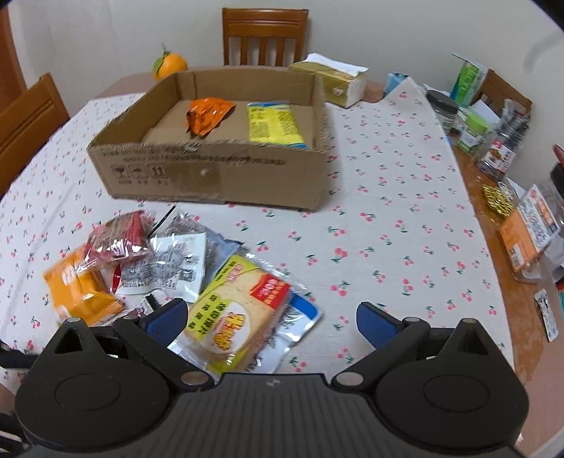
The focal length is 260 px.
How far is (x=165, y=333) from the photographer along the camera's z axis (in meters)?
0.10

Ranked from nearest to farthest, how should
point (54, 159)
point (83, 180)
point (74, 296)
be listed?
1. point (74, 296)
2. point (83, 180)
3. point (54, 159)

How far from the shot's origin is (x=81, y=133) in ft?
1.26

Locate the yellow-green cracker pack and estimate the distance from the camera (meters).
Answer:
(239, 317), 0.177 meters

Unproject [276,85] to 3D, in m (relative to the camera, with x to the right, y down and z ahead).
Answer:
(0.007, -0.259, 0.382)

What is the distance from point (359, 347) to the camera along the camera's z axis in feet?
0.64

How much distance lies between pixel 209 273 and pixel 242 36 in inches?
47.28

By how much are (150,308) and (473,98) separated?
59.71 inches

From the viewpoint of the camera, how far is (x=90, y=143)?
22.4 cm

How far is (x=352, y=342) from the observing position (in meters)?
0.20

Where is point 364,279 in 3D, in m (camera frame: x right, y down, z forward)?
(0.085, 0.035, 0.232)

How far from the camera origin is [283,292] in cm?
18.6

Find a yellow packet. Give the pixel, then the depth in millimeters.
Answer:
(273,123), 324 millimeters

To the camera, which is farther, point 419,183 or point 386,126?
point 386,126

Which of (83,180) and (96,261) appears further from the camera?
(83,180)

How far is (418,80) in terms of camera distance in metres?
1.02

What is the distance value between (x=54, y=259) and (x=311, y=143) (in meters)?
0.36

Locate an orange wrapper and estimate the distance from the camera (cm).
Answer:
[208,115], 33.8 cm

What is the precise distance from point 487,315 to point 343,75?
0.45 m

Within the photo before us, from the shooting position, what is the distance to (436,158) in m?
0.35
